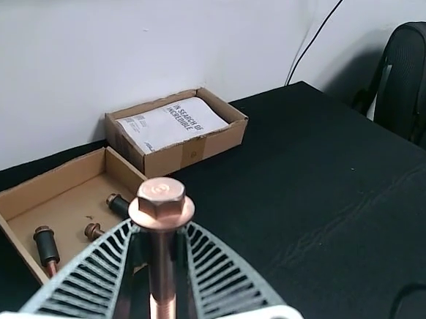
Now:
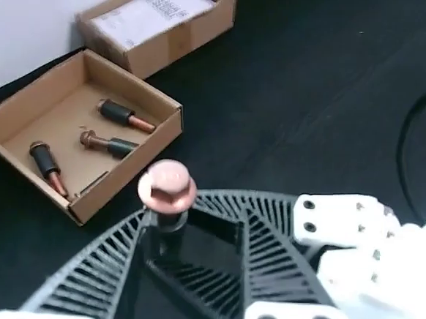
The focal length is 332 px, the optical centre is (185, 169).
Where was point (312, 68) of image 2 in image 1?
[309, 194]
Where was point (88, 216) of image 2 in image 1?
hidden
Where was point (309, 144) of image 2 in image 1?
[302, 270]
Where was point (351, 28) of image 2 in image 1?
[346, 163]
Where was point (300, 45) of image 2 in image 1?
[299, 171]
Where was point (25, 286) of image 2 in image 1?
out of view
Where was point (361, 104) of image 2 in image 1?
[352, 238]
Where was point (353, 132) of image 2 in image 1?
[344, 264]
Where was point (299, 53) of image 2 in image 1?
[297, 178]
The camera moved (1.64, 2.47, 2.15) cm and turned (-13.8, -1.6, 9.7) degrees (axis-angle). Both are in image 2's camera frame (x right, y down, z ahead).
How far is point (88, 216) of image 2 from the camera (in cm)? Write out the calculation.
Match in image 1: hidden, so can't triangulate
Estimated depth: about 30.1 cm
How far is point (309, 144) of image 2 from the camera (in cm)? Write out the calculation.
Match in image 1: (302, 270)
Lens distortion: small
With the camera's turn undone = (302, 270) rotated by (13.8, 1.6, -9.7) degrees = (317, 167)
Shift in y = 167 - 144 = 23 px
Pixels from centre = 167 - 169 = -2 px
Depth = (focal length * move down - pixels from centre * move ahead) / shift = (332 * 2.47 - (-2) * 2.15) / 23 = (820.04 - (-4.3)) / 23 = 824.34 / 23 = 35.8 cm
